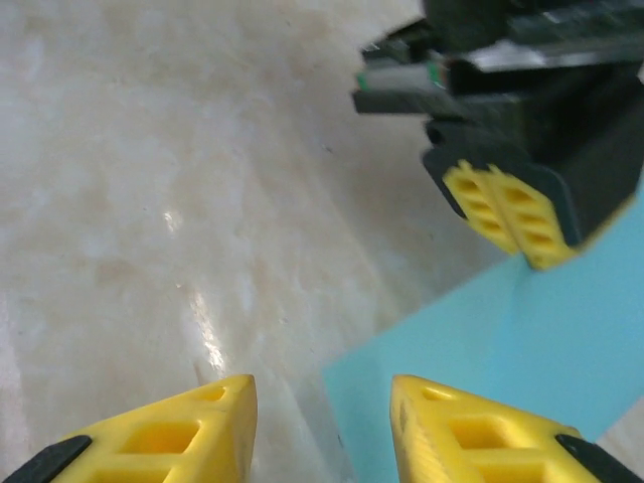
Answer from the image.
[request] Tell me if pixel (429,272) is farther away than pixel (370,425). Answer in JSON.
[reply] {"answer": true}
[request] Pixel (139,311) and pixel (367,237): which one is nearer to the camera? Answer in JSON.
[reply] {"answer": "pixel (139,311)"}
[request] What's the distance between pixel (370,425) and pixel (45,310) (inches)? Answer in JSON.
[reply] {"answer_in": 5.1}
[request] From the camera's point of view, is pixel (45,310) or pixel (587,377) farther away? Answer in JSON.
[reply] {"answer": "pixel (587,377)"}
